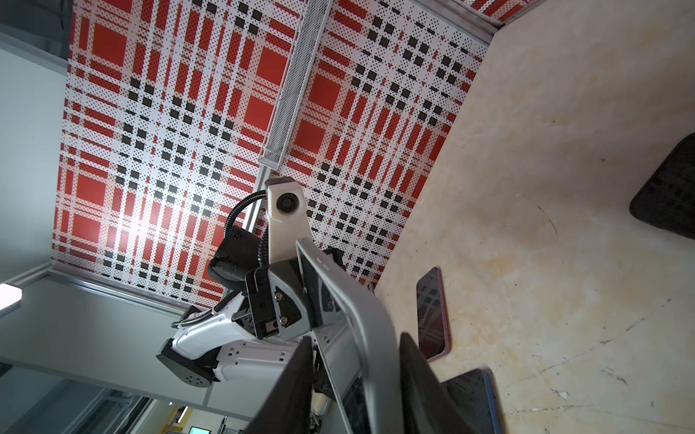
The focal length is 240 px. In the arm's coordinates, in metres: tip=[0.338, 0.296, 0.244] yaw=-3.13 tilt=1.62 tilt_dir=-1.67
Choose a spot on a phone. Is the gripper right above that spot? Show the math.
Phone: pixel (433, 321)
Where the gripper would land: below the picture
Error right in the picture ≈ -0.141 m
Error up in the picture ≈ 0.258 m
Picture right, in the arm's axes = (cos(yaw), sin(yaw)) = (cos(-3.13), sin(-3.13)) = (-1.000, -0.012)
Picture up, in the arm's axes = (-sin(yaw), cos(yaw)) = (0.012, -1.000)
Move = error right · picture right + error up · picture up = -0.141 · (-1.000, -0.012) + 0.258 · (0.012, -1.000) = (0.144, -0.256) m
Target = tip + move = (0.338, 0.296) + (0.144, -0.256) = (0.482, 0.040) m
Distance to move = √(0.144² + (-0.256)²) = 0.294 m
Lined up (within 0.02 m)? 0.294 ≥ 0.02, so no
